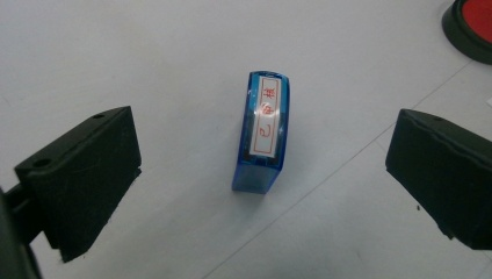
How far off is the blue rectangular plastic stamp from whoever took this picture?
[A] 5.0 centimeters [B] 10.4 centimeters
B
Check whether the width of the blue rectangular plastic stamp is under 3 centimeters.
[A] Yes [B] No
A
